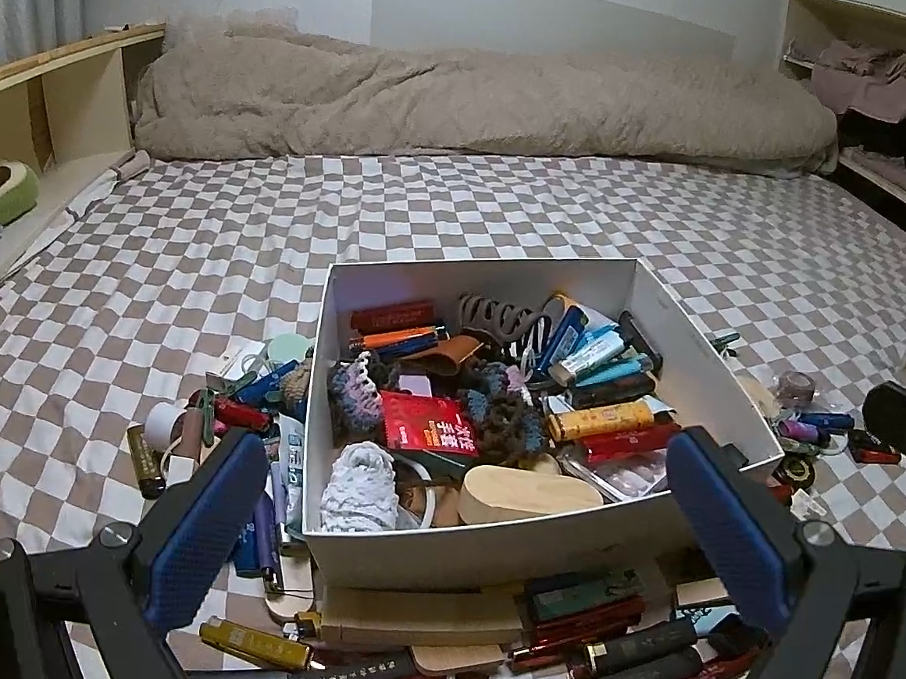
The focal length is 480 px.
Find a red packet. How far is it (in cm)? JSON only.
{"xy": [417, 423], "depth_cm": 32.3}
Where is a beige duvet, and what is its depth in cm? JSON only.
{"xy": [265, 92], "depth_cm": 90.5}
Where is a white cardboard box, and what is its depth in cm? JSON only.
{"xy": [621, 532], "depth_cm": 25.8}
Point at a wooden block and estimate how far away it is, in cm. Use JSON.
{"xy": [495, 494], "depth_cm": 26.9}
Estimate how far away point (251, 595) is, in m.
0.257
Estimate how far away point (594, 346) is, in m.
0.389
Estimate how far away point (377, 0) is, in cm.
109.0
